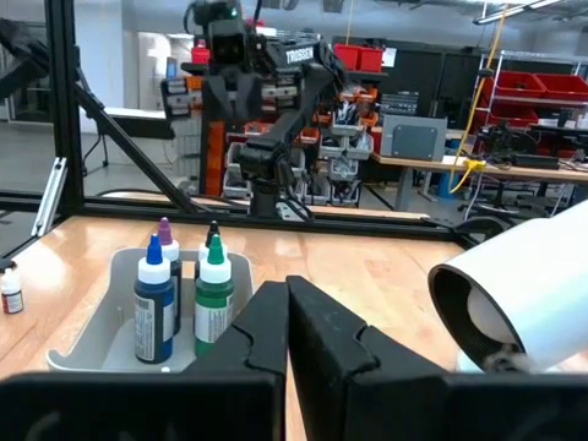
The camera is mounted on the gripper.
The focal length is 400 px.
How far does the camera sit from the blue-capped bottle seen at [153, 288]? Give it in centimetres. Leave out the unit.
33.6

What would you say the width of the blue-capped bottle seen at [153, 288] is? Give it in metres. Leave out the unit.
0.032

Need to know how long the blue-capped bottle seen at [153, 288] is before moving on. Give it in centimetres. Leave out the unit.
11.9

